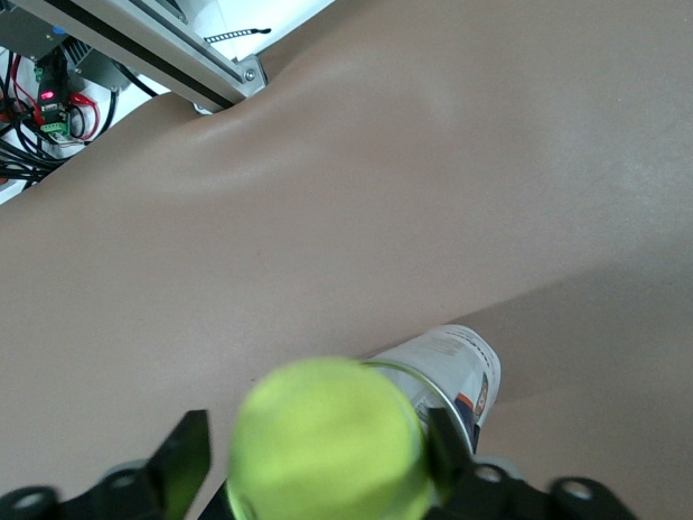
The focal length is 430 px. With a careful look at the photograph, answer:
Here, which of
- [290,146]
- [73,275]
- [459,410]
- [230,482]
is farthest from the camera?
[73,275]

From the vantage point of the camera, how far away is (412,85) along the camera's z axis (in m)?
0.376

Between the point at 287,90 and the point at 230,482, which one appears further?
the point at 287,90

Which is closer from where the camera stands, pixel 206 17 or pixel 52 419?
pixel 206 17

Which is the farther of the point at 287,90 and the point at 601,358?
the point at 287,90

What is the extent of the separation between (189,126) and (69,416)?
364 millimetres

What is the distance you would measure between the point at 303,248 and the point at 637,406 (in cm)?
29.6

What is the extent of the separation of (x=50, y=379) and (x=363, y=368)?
522mm

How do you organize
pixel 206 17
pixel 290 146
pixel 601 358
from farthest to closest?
pixel 206 17
pixel 290 146
pixel 601 358

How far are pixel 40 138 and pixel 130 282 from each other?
0.221 meters

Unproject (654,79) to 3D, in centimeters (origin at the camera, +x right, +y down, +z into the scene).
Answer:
(22.7, -13.4, 31.8)

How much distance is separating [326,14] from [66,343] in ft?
1.517

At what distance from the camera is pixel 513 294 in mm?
347

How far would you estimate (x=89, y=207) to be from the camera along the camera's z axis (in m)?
0.494

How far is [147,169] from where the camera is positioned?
46.5cm

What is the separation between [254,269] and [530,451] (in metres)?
0.288

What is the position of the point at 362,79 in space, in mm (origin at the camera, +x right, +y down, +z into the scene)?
(14, -163, 391)

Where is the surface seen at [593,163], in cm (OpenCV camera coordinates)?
(19.0, -7.4, 33.0)

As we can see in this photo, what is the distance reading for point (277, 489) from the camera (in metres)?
0.126

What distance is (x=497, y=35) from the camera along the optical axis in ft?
1.162

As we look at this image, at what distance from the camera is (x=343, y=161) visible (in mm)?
395

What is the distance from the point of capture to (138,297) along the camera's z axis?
0.470 metres

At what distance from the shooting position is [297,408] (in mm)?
136
